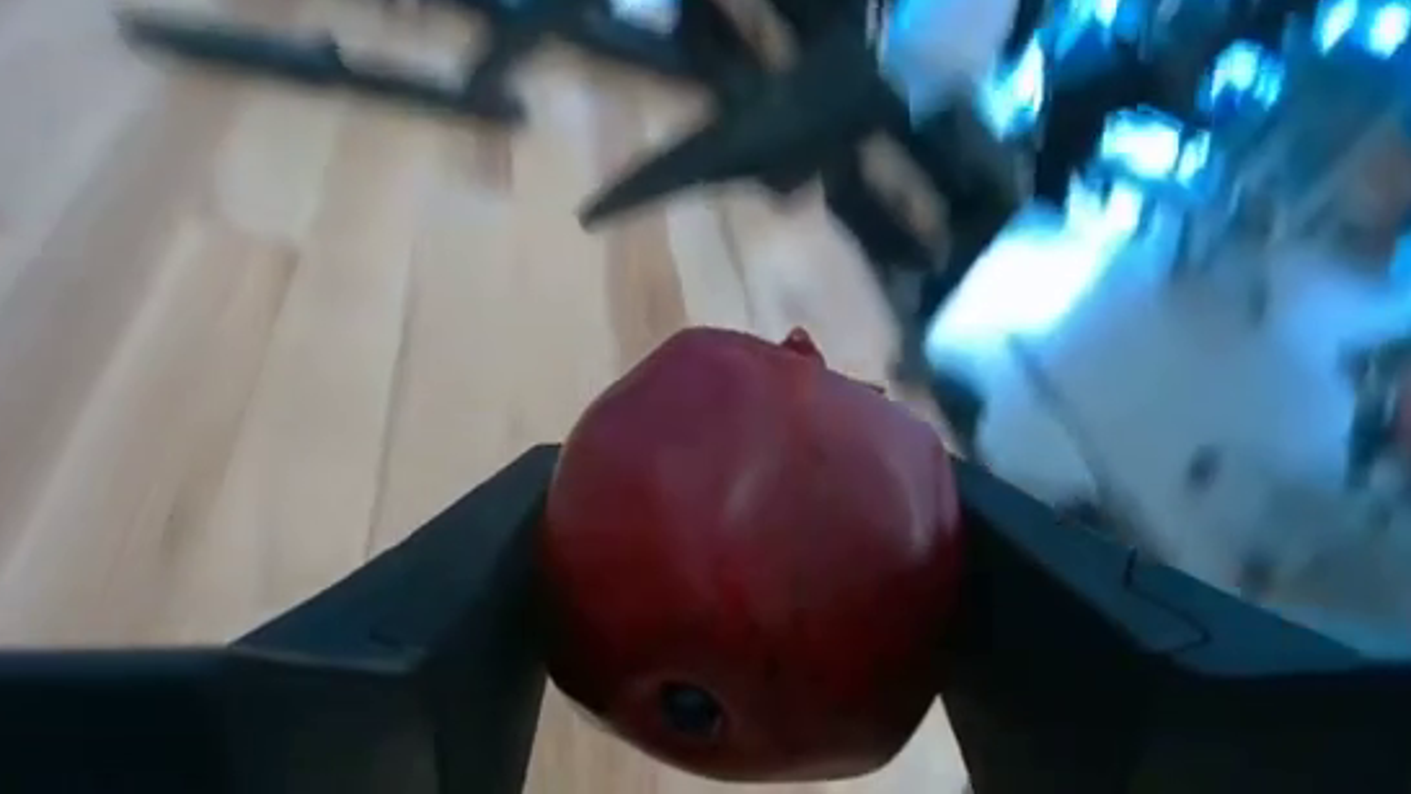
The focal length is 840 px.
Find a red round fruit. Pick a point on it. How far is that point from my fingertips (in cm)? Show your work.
Where the fingertips would meet: pixel (744, 484), depth ≈ 11.0 cm
Red round fruit: pixel (750, 521), depth ≈ 7.6 cm
Ahead = object depth - fingertip depth = 7.6 - 11.0 = -3.4 cm
Right of the fingertips ≈ -0.3 cm
Down from the fingertips ≈ -0.2 cm
Distance = sqrt(ahead^2 + right^2 + down^2) = sqrt((-3.4)^2 + (-0.3)^2 + (-0.2)^2) = 3.4 cm
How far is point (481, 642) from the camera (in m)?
0.067
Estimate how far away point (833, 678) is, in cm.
7.6
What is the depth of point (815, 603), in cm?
7.5
